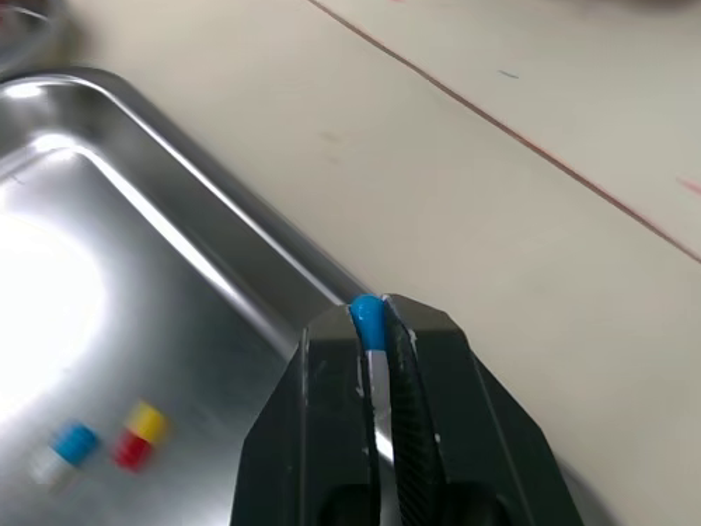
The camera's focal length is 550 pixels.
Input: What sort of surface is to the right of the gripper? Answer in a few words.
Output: A pale, cream-coloured flat surface
Input: How much distance separates the camera from the spot at pixel (128, 366)? Roughly is fine.
Output: 18 centimeters
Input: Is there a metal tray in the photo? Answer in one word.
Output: Yes
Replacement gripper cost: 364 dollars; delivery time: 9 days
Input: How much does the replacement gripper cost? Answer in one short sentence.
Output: The replacement gripper costs 364 dollars.
Input: Estimate the camera's range to the spot at pixel (11, 298). Roughly is fine.
Output: 20 centimeters
Input: please estimate depth for the small blue-white capsule seen at (366, 321)
Roughly is fine.
Output: 9 centimeters
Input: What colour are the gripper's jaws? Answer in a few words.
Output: Black
Input: Along the viewing direction, how far away is the spot at pixel (268, 152)? Roughly is fine.
Output: 24 centimeters
